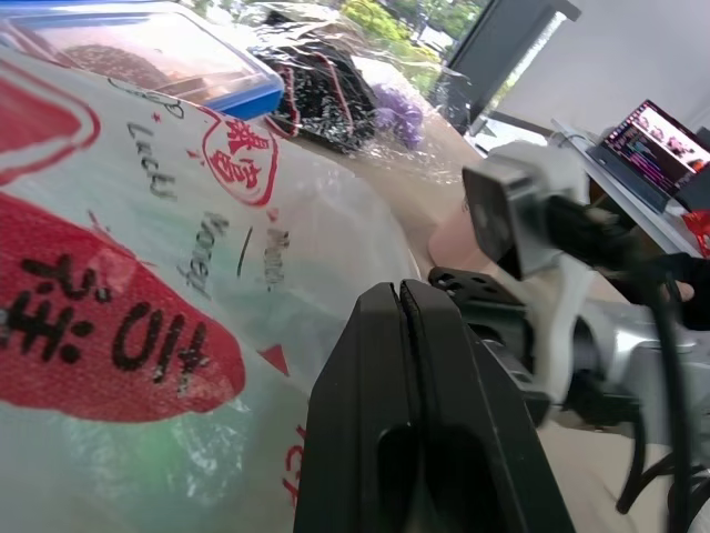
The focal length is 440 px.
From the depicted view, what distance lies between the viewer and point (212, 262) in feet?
0.361

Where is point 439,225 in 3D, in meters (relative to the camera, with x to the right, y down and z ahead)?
(0.089, -0.045, 0.456)

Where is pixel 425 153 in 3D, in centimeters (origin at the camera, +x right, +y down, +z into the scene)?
(8.9, -14.5, 54.9)

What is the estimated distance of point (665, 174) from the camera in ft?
3.419

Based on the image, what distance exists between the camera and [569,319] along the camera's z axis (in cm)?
14.7

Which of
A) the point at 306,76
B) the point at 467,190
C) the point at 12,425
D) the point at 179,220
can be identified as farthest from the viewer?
the point at 306,76

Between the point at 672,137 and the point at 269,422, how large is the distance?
126.3cm

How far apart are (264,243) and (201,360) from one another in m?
0.057

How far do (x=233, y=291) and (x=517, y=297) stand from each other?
0.109 m

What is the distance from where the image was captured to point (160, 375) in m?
0.070

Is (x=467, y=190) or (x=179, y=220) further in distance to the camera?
(x=467, y=190)

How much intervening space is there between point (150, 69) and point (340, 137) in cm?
20.1

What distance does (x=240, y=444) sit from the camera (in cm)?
7.4

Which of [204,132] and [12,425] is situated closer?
[12,425]

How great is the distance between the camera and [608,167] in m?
1.046

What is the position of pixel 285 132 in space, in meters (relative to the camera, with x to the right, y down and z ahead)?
(-0.067, -0.133, 0.426)

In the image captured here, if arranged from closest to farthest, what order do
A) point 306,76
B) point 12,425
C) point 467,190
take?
point 12,425, point 467,190, point 306,76

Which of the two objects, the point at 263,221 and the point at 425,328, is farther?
the point at 263,221

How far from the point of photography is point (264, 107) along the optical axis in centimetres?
34.3

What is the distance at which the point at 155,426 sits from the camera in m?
0.068

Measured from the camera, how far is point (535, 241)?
0.137 metres

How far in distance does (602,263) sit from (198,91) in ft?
0.893
